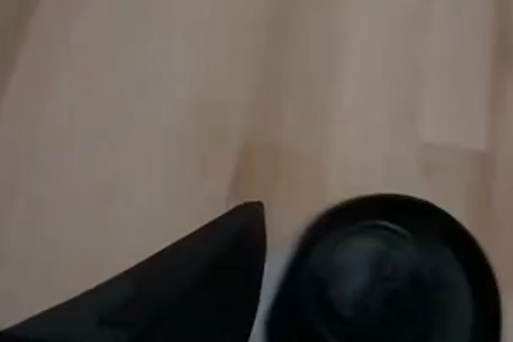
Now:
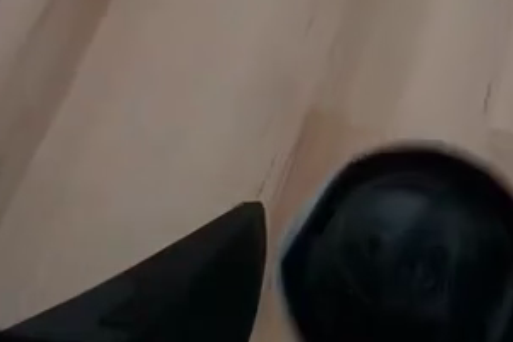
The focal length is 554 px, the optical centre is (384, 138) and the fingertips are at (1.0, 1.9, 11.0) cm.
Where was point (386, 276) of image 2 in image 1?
[359, 322]
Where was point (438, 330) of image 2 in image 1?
out of view
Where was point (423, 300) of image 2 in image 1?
[389, 339]
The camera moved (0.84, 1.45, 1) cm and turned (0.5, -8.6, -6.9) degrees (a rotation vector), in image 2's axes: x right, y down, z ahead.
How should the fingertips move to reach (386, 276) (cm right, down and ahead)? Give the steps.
In image 1: (359, 322)
Lens distortion: small
Corrected for the turn = (359, 322) rotated by (-0.5, 8.6, 6.9) degrees = (420, 328)
Parallax in y = 328 - 276 = 52 px
Pixels from centre = 328 - 138 = 190 px
Depth = (focal length × move down - pixels from centre × move ahead) / parallax = (554 × 1.45 - 190 × 1) / 52 = (803.3 - 190) / 52 = 613.3 / 52 = 11.8 cm
Right of the camera = (x - centre x) × depth / focal length = (386 - 384) × 11.8 / 554 = 0.0 cm
Down from the camera = (y - centre y) × depth / focal length = (276 - 138) × 11.8 / 554 = 2.9 cm
Offset = (right, down, depth) - fingertips = (0.0, 2.9, 11.8) - (1.0, 1.9, 11.0) = (-1.0, 1.0, 0.8) cm
Would the fingertips close on that exact spot? maybe
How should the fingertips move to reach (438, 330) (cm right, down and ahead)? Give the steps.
In image 1: out of view, so can't triangulate
Depth ≈ 10.6 cm
Right of the camera = (x - centre x) × depth / focal length = (438 - 384) × 10.6 / 554 = 1.0 cm
Down from the camera = (y - centre y) × depth / focal length = (330 - 138) × 10.6 / 554 = 3.7 cm
Offset = (right, down, depth) - fingertips = (1.0, 3.7, 10.6) - (1.0, 1.9, 11.0) = (0.0, 1.8, -0.4) cm
Would the fingertips close on that exact spot? maybe
